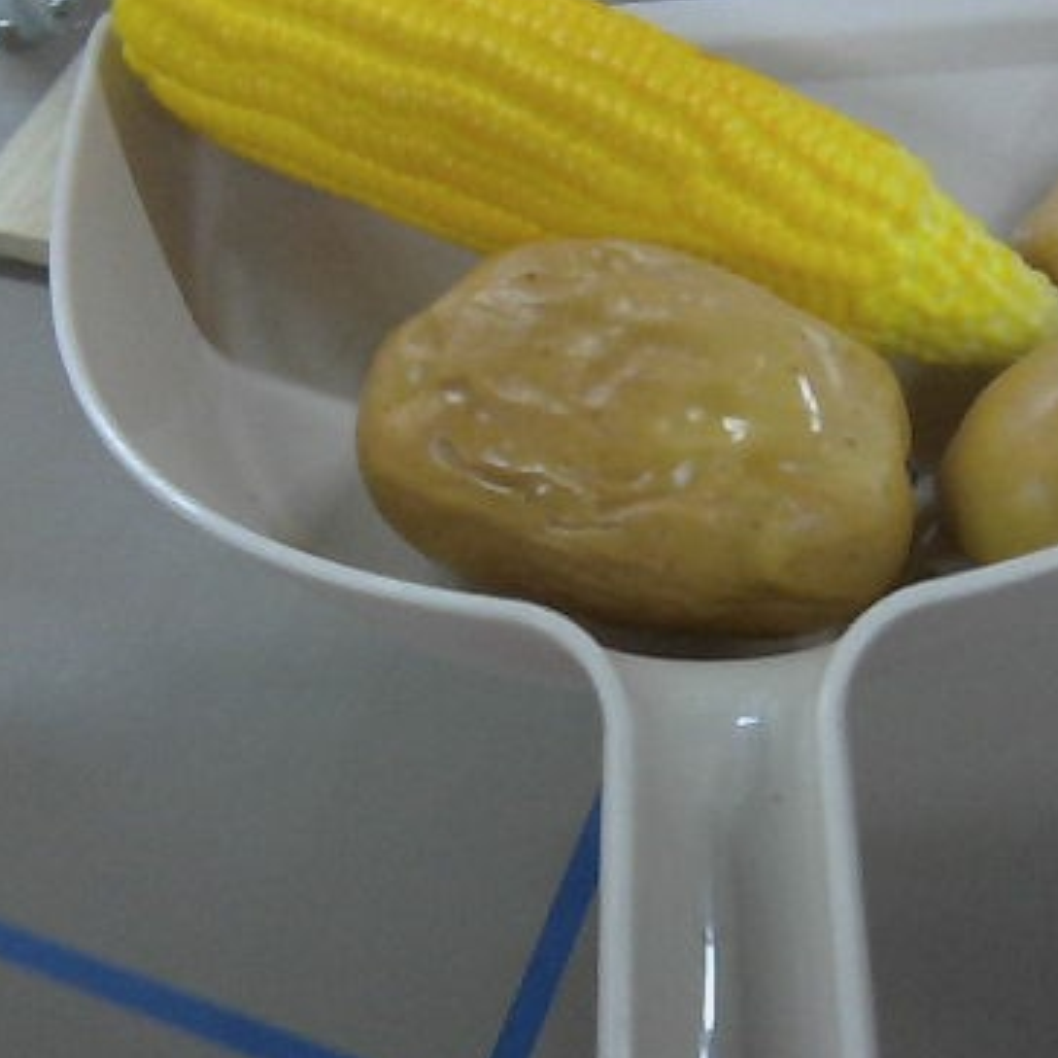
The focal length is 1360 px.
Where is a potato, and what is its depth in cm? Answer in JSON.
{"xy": [628, 441], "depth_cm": 18.3}
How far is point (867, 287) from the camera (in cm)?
19.8
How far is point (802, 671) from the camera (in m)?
0.16
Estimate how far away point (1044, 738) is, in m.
0.38
